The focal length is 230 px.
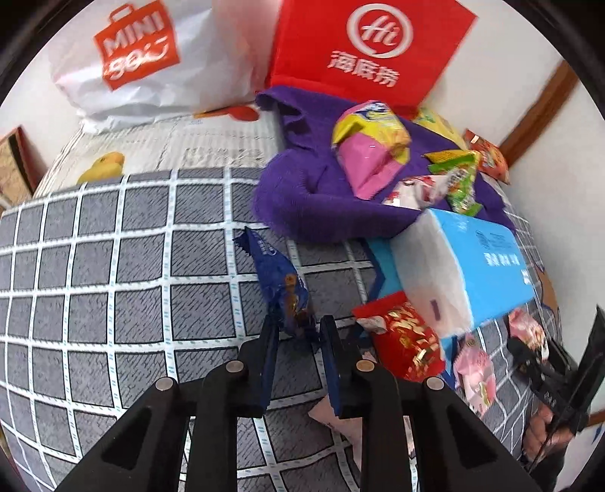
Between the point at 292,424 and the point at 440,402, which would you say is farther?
the point at 292,424

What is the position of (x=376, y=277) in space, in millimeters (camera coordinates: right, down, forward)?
(58, 11, 167)

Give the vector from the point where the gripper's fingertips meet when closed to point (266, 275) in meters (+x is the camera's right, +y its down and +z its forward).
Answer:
(-0.017, -0.027, -0.002)

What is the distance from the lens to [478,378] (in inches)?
4.79

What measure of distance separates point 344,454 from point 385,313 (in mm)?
95

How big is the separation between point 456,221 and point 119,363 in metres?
0.236

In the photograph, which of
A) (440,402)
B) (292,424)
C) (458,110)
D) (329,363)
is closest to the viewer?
(440,402)

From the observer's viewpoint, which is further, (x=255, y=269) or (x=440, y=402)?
(x=255, y=269)

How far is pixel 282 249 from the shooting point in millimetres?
157

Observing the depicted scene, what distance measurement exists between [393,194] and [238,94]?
0.743ft

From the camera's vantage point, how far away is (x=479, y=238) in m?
0.135

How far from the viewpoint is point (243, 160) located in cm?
19.5

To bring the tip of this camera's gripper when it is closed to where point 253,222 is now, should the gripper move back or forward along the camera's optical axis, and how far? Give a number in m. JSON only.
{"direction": "forward", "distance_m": 0.028}

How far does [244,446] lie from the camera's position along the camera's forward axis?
94 millimetres

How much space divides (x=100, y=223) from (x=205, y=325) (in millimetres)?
113

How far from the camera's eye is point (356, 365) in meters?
0.074

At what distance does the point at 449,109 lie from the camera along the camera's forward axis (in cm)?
36.0

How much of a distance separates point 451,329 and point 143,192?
234 mm

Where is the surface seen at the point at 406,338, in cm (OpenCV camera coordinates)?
(6.4, 4.5, 12.2)

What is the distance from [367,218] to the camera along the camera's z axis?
151mm

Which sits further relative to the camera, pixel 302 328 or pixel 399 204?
pixel 399 204

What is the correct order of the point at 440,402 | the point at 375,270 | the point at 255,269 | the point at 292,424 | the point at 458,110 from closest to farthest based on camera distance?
the point at 440,402 < the point at 292,424 < the point at 255,269 < the point at 375,270 < the point at 458,110

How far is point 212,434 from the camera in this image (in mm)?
44

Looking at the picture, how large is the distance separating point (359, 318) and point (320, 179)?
0.405 ft

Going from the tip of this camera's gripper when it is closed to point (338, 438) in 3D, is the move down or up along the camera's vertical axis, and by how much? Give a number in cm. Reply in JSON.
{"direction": "down", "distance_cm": 7.0}

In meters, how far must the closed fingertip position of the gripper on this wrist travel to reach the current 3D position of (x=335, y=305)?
0.030

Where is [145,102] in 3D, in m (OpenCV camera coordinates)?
(-0.171, -0.178, 0.169)
